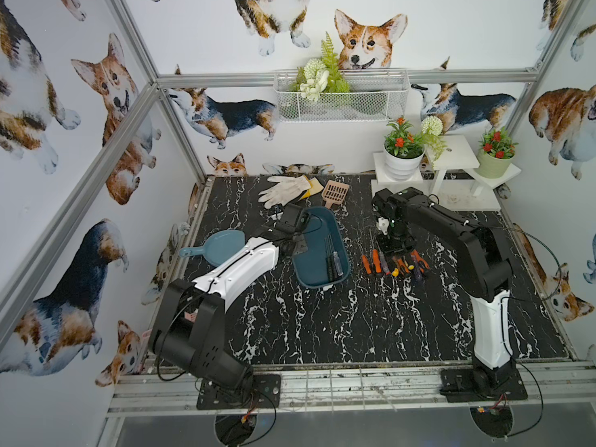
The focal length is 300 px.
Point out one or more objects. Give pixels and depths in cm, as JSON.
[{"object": "green pot red flowers", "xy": [496, 155], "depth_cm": 93.9}, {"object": "brown litter scoop", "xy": [336, 193], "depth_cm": 118.2}, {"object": "yellow sponge", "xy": [315, 185], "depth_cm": 119.2}, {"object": "white pot red flowers", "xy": [403, 150], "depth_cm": 88.9}, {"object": "white work glove", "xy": [288, 187], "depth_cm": 117.6}]
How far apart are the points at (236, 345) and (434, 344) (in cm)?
54.4
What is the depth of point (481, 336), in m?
0.642
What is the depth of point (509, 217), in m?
1.163
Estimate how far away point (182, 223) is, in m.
1.123
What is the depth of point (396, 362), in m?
0.803
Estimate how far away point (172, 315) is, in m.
0.452
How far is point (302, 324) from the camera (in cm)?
86.8
